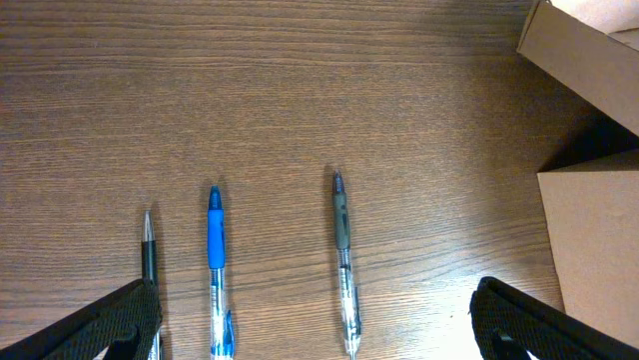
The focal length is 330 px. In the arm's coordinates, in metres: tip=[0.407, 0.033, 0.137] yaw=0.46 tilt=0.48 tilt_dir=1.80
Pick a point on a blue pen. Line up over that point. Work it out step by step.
Blue pen: pixel (223, 340)
Going straight down, the gripper lands at: (296, 227)
Error right in the image ≈ -0.052 m
Error up in the image ≈ -0.079 m
Image right, in the arm's axes = (cos(yaw), sin(yaw)) = (cos(0.46), sin(0.46)) = (0.896, 0.444)
Image up, in the arm's axes = (-sin(yaw), cos(yaw)) = (-0.444, 0.896)
Move = error right × image right + error up × image up = -0.052 × (0.896, 0.444) + (-0.079) × (-0.444, 0.896) = (-0.012, -0.094) m
Target = tip + move = (0.407, 0.033) + (-0.012, -0.094) = (0.395, -0.061) m
Length of the move = √((-0.012)² + (-0.094)²) = 0.095 m
Lined up before the move (within 0.02 m)? 0.095 ≥ 0.02, so no
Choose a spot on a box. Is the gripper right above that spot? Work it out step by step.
Box: pixel (580, 36)
Going straight down, the gripper lands at: (296, 227)
Error right in the image ≈ 0.172 m
Error up in the image ≈ 0.125 m
Image right, in the arm's axes = (cos(yaw), sin(yaw)) = (cos(0.46), sin(0.46)) = (0.896, 0.444)
Image up, in the arm's axes = (-sin(yaw), cos(yaw)) = (-0.444, 0.896)
Move = error right × image right + error up × image up = 0.172 × (0.896, 0.444) + 0.125 × (-0.444, 0.896) = (0.099, 0.188) m
Target = tip + move = (0.407, 0.033) + (0.099, 0.188) = (0.506, 0.221) m
Length of the move = √(0.099² + 0.188²) = 0.212 m
Lined up (within 0.02 m)? 0.212 ≥ 0.02, so no
